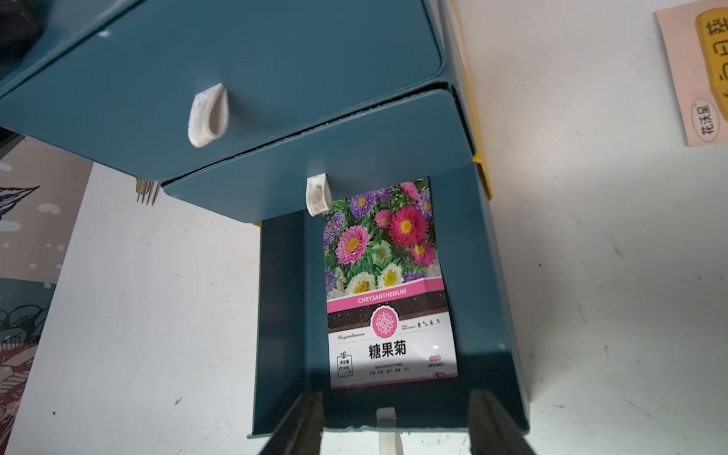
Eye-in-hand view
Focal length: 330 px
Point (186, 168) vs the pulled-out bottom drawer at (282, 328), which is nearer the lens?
Looking at point (186, 168) and the pulled-out bottom drawer at (282, 328), what sits nearer the lens is point (186, 168).

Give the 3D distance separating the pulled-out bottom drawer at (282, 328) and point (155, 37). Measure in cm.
The real-world distance between the pulled-out bottom drawer at (282, 328) and point (155, 37) is approximately 21.5 centimeters.

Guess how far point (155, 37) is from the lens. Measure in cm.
The distance between the lens and point (155, 37) is 12.0 centimeters.

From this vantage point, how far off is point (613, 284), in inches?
The distance from the camera to point (613, 284) is 8.2 inches.

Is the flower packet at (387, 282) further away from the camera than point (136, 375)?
No

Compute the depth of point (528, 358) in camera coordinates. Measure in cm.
The camera sees point (528, 358) at a depth of 22.2 centimeters.

